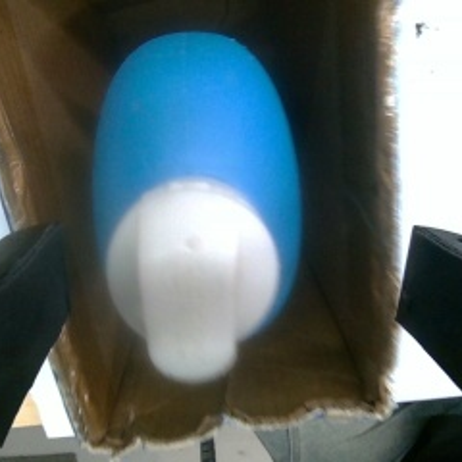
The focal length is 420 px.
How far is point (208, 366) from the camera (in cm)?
6.4
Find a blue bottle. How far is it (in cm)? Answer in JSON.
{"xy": [197, 183], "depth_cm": 6.7}
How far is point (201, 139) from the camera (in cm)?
7.3
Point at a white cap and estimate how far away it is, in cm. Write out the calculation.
Location: (193, 264)
Edge pixels: (144, 194), (238, 340)
Size in the image = √((238 − 144)² + (340 − 194)²) = 174 px
Physical size ≈ 2.7 cm
Depth = focal length × physical size / size in the image = 420 × 2.7 / 174 = 6.5 cm
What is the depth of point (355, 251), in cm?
12.2
